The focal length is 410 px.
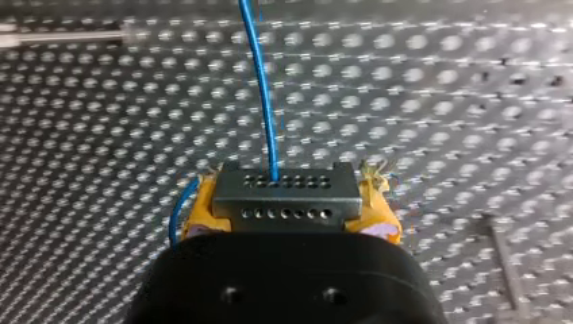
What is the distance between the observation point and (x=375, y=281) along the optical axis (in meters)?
0.079

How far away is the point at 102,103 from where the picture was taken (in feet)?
1.212

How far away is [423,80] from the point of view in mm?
279

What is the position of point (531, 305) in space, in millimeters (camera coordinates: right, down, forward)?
(183, 100, 307)

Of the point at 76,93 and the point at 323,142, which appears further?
the point at 76,93

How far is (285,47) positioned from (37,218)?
0.346 metres

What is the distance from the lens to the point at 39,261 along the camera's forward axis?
18.52 inches

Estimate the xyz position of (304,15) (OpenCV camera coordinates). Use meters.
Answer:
(0.011, -0.107, 0.275)

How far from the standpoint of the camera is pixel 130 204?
40.0 centimetres

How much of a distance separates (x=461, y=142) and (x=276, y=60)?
0.142 metres

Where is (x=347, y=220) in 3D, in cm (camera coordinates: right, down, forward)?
(1.8, 1.4, 12.4)

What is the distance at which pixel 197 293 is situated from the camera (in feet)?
0.247

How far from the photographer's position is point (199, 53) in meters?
0.321

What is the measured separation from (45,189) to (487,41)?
0.429 m

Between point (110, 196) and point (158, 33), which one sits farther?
point (110, 196)

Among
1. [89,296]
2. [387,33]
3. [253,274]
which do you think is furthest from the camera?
[89,296]

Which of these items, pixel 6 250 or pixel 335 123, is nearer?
pixel 335 123

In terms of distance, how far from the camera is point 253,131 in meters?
0.322

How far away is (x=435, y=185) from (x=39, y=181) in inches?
15.27

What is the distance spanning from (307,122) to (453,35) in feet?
0.366

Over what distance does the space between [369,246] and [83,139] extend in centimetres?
37.3

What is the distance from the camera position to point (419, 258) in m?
0.323

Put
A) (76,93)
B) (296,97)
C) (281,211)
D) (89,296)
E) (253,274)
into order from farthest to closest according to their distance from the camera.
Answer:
(89,296) → (76,93) → (296,97) → (281,211) → (253,274)
